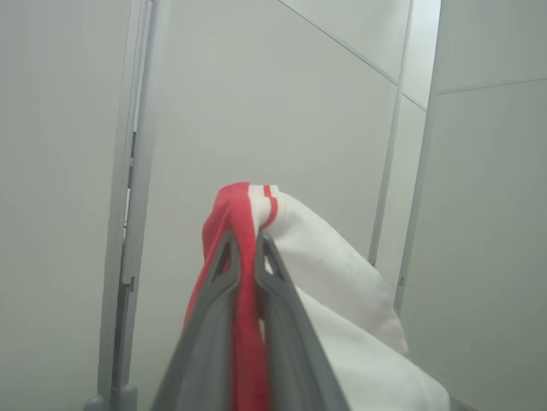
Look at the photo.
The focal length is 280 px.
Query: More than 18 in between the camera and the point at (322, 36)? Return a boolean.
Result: True
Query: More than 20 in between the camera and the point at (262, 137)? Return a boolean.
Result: True
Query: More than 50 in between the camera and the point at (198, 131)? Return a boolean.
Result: False
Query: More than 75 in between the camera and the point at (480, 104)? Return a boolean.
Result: False
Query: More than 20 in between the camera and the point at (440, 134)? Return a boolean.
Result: True
